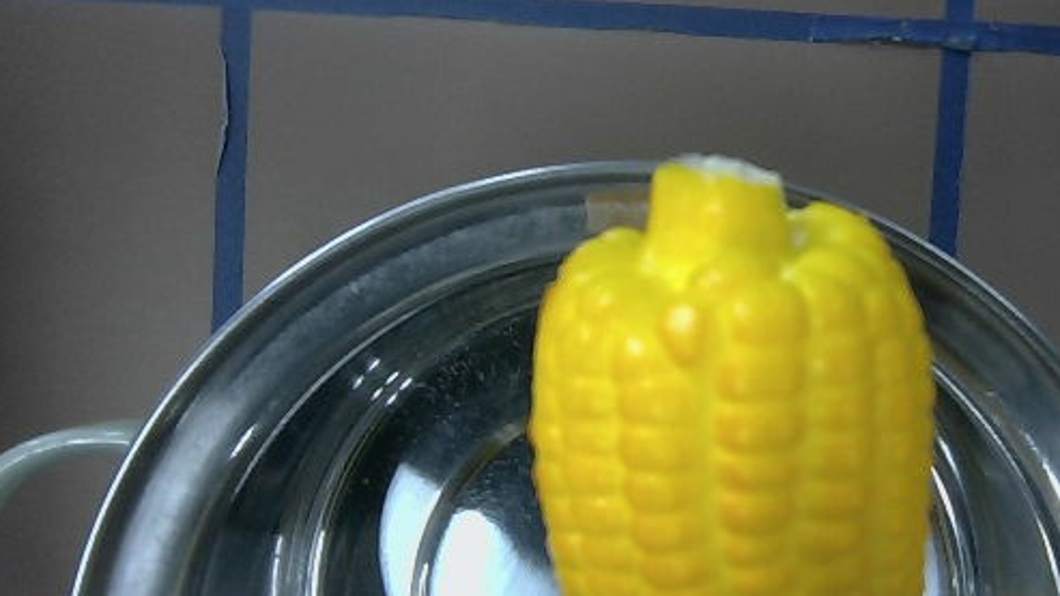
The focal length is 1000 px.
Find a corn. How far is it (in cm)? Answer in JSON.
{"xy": [732, 424], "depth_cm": 11.3}
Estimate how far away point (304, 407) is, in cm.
22.7
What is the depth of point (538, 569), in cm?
31.2
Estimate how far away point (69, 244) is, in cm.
33.5
